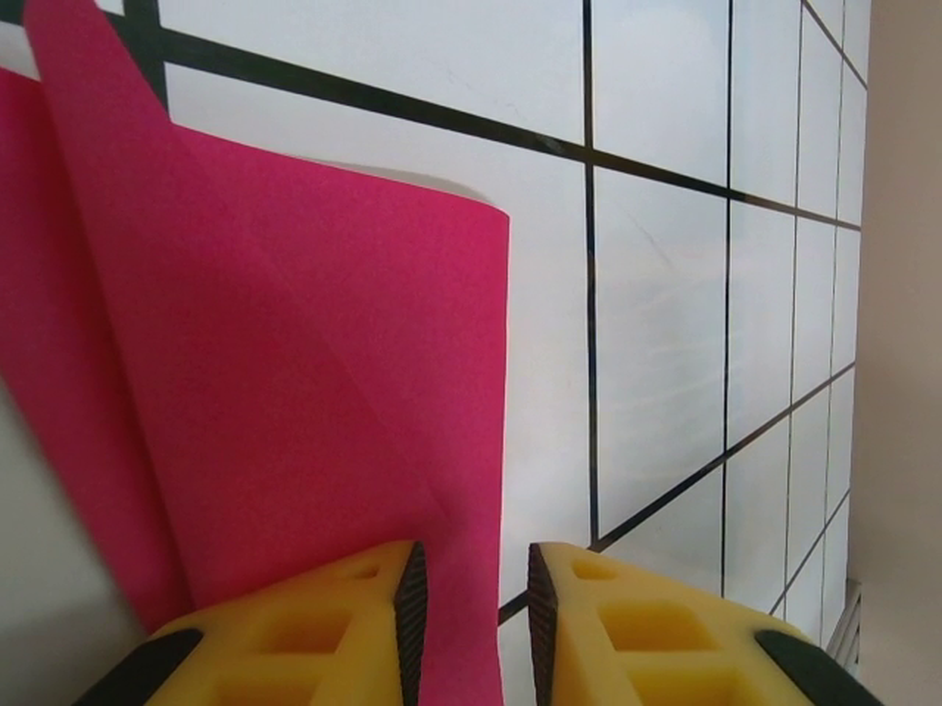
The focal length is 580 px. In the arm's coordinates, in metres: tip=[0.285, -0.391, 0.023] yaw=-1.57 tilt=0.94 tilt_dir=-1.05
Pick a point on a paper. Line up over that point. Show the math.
Paper: pixel (253, 352)
Going straight down, the gripper lands at: (432, 552)
Gap right in the picture ≈ -0.032 m
Gap up in the picture ≈ 0.036 m
Picture right, in the arm's axes = (cos(yaw), sin(yaw)) = (cos(-1.57), sin(-1.57)) = (0.001, -1.000)
Picture up, in the arm's axes = (-sin(yaw), cos(yaw)) = (1.000, 0.001)
Move = gap right × picture right + gap up × picture up = -0.032 × (0.001, -1.000) + 0.036 × (1.000, 0.001) = (0.036, 0.032) m
Goal = tip + move = (0.285, -0.391) + (0.036, 0.032) = (0.321, -0.359) m
Length of the move = √(0.036² + 0.032²) = 0.048 m
Lined up to begin with (within 0.02 m)? 0.048 ≥ 0.02, so no
